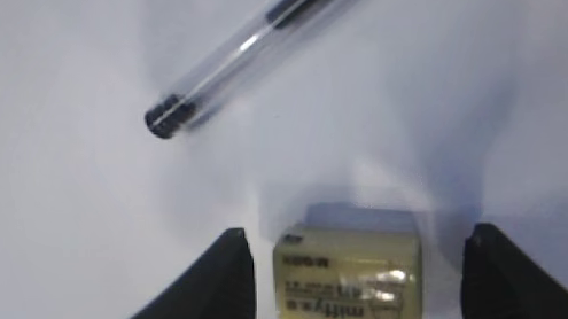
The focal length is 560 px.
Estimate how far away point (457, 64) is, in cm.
11.4
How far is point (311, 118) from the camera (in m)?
0.124
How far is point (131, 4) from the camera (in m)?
0.126
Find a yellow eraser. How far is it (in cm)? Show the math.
Location: (351, 285)
Edge pixels: (275, 281), (421, 289)
Size in pixels = √((421 − 275)² + (289 − 281)²) = 146 px
Actual size ≈ 3.2 cm
Depth = focal length × actual size ÷ size in pixels = 560 × 3.2 ÷ 146 = 12.3 cm
